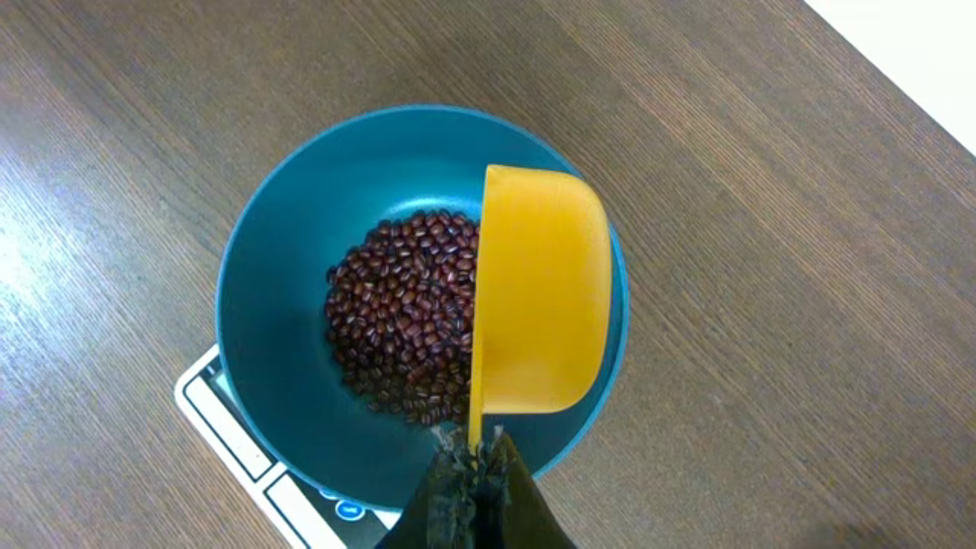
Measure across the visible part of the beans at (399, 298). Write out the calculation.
Actual size ≈ 10.4 cm
Edge pixels: (392, 413), (405, 217)
Size in the image = √((405 - 392)² + (413 - 217)²) = 196 px
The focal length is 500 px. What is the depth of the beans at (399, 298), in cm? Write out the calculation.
Distance from the camera = focal length × actual size / size in the image = 500 × 10.4 / 196 = 26.5 cm
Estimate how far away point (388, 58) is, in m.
0.333
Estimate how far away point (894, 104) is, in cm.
33.7
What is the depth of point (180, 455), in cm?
28.5
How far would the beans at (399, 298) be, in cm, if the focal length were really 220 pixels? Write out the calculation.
Distance from the camera = focal length × actual size / size in the image = 220 × 10.4 / 196 = 11.7 cm
